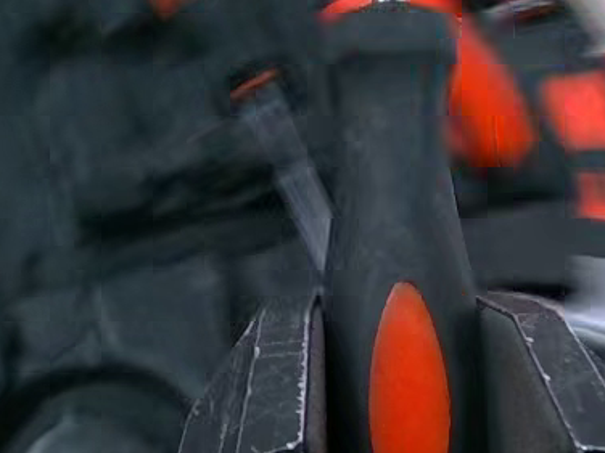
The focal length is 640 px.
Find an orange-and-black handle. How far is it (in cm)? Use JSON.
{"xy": [399, 304], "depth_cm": 8.8}
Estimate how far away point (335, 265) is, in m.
0.093
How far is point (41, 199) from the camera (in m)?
0.181
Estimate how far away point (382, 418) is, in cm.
8.3
